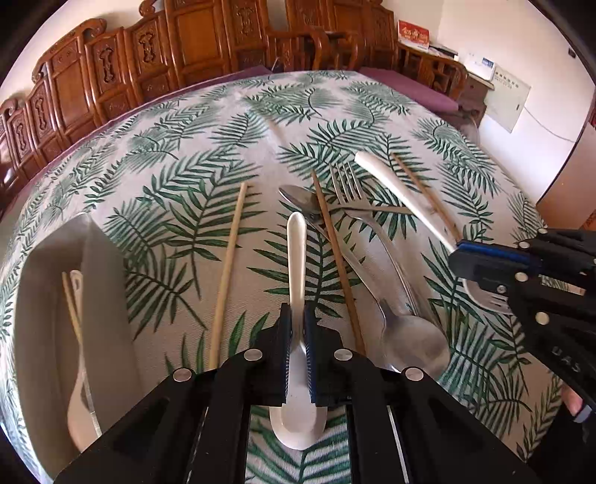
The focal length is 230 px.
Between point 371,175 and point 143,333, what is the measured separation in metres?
0.247

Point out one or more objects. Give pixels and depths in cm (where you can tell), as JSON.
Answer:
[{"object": "metal fork", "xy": [348, 190], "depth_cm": 20.3}, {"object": "dark chopstick", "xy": [335, 253], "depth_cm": 16.3}, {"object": "white plastic spoon", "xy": [297, 261]}, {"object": "metal spoon", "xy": [414, 341], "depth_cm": 12.9}, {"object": "grey organizer tray", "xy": [101, 298]}, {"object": "pale chopstick", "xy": [227, 268], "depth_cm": 15.8}]

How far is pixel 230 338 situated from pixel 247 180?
145 mm

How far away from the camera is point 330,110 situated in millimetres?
304

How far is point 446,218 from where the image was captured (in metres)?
0.190

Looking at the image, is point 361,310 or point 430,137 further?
point 430,137

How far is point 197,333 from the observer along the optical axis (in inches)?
5.27

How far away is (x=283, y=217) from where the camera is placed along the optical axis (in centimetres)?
18.5

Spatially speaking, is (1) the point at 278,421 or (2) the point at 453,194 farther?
(2) the point at 453,194

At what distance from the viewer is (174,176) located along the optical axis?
0.218m

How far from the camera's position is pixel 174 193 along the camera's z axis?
0.660ft

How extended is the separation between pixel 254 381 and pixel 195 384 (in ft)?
0.070

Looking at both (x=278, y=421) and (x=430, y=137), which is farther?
(x=430, y=137)

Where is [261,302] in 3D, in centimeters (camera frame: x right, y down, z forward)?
(-2.4, 3.2, 14.7)

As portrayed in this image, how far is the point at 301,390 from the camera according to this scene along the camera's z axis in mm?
103

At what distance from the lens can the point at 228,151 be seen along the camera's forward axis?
238 millimetres

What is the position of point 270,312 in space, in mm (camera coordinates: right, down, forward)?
(-17, 38, 143)

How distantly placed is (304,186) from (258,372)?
16.8cm
